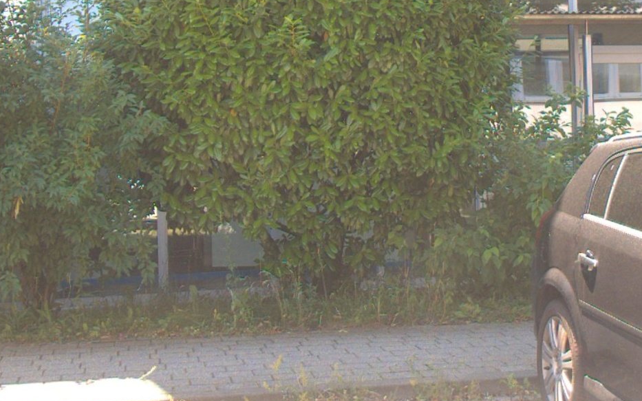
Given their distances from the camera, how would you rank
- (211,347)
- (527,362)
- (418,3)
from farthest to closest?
(418,3), (211,347), (527,362)

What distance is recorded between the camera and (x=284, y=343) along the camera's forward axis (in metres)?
7.71

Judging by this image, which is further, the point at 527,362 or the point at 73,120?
the point at 73,120

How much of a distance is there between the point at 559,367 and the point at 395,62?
3.06 meters

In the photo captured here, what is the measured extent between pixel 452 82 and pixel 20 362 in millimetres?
3623

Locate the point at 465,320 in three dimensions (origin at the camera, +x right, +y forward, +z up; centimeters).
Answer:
(110, 848, -87)

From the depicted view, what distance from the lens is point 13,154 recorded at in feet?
25.4

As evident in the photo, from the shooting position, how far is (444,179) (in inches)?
339

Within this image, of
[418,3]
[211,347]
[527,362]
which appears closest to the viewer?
[527,362]

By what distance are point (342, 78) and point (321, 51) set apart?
26cm

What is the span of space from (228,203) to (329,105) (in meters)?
1.04

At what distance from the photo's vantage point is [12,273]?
27.6 feet

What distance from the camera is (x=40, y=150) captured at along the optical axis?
783cm

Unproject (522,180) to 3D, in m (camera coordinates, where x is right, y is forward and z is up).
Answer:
(1.58, 8.64, 0.14)

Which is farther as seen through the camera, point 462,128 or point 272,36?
point 462,128

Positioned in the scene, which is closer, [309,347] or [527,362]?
[527,362]

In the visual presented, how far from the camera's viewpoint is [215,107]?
26.5 feet

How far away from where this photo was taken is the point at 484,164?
8673mm

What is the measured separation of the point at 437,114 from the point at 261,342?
219 centimetres

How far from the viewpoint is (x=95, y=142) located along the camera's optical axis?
7913 millimetres

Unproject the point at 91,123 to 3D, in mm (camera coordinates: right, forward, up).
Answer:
(-1582, 7837, 513)

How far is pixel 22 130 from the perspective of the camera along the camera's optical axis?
8.14 m

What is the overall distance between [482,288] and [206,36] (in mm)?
3130
